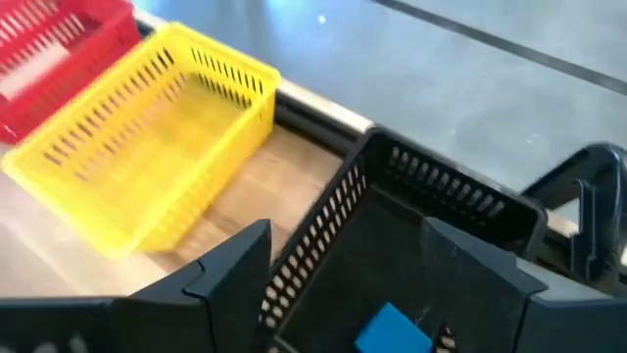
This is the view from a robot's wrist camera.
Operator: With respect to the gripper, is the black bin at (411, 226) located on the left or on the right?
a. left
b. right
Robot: b
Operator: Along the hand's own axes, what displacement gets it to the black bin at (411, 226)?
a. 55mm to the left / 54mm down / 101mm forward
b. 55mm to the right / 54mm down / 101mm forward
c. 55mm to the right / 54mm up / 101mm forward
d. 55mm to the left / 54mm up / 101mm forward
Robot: b
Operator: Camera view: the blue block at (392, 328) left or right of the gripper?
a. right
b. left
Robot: a
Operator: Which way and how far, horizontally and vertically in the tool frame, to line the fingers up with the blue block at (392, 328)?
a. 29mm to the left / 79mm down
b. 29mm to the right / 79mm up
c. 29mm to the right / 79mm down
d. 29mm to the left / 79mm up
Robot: c
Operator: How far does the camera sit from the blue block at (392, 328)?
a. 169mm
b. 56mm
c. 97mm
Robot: a
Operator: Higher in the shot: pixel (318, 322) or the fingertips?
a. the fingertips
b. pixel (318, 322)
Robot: a
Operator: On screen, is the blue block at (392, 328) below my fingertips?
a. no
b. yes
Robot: b
